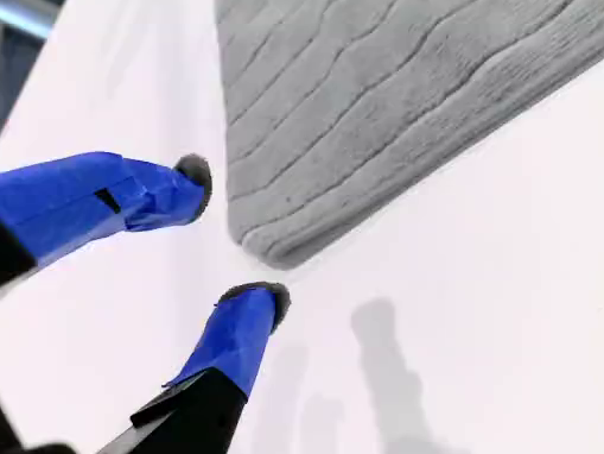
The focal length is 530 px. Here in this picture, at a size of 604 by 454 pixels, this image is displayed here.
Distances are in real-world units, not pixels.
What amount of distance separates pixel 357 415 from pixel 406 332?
0.106 feet

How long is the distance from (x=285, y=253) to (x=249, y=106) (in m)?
0.082

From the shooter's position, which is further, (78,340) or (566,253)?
(78,340)

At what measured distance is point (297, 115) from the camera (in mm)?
230

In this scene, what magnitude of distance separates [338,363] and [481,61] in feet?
0.354

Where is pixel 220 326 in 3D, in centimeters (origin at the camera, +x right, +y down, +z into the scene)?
(-1.8, 2.2, 11.7)

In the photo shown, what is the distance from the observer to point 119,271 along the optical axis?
0.346 meters

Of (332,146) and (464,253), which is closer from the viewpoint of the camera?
(464,253)

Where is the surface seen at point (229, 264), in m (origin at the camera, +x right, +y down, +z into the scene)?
(-0.033, 0.017, 0.248)

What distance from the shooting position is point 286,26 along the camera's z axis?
25.1 centimetres

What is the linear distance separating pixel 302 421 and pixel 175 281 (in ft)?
0.406

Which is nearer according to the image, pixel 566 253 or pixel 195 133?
pixel 566 253

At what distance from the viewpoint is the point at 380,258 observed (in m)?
0.179

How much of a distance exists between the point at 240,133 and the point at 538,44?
0.145 metres

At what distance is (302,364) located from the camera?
197 millimetres

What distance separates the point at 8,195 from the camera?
3.17 inches

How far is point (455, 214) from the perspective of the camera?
0.160 meters

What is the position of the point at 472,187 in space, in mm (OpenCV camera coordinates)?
(50, -12, 158)

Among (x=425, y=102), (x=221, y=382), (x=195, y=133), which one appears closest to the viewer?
(x=221, y=382)

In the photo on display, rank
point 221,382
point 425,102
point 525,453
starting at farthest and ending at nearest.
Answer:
point 425,102 > point 525,453 > point 221,382

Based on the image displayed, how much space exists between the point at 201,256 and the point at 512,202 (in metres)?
0.165

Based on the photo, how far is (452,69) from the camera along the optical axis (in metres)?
0.174

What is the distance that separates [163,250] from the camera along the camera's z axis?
0.304 m
